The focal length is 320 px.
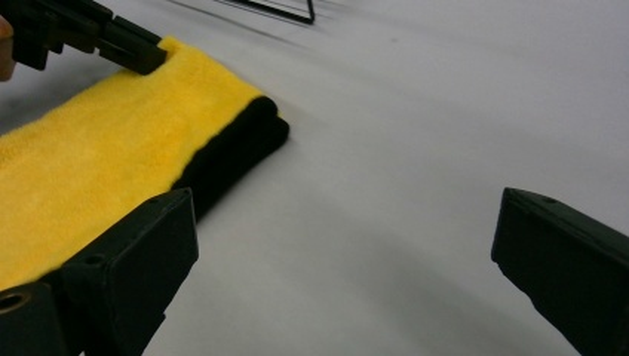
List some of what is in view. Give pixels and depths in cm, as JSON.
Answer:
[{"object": "cloth", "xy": [112, 162], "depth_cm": 18.9}]

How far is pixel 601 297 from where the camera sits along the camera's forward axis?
62 mm

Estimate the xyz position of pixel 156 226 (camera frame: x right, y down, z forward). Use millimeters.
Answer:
(-35, 11, 72)

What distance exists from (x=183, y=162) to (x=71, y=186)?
70 millimetres

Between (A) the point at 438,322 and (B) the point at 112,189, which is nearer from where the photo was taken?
(A) the point at 438,322

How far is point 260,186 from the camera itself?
18.0 cm

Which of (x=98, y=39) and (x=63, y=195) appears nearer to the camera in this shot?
(x=63, y=195)

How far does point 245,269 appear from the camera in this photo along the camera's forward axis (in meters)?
0.154

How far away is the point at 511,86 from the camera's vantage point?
18.9cm

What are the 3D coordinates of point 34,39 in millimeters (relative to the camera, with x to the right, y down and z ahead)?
(-170, -84, 195)

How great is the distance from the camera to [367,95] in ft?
0.671

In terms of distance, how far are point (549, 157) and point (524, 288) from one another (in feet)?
0.355

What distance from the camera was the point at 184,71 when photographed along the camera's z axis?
223 millimetres

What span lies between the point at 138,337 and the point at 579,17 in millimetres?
292

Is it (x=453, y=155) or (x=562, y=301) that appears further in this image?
(x=453, y=155)

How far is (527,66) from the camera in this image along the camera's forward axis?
0.196 m

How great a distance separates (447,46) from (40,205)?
0.269 meters

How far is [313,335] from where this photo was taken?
0.438 feet
